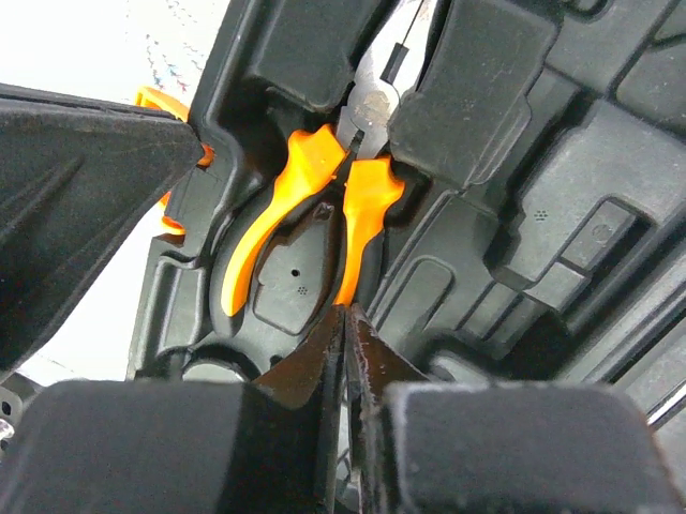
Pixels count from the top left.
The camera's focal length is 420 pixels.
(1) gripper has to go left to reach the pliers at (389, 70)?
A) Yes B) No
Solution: B
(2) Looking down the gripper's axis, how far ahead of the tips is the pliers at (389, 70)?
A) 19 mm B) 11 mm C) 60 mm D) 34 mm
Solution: D
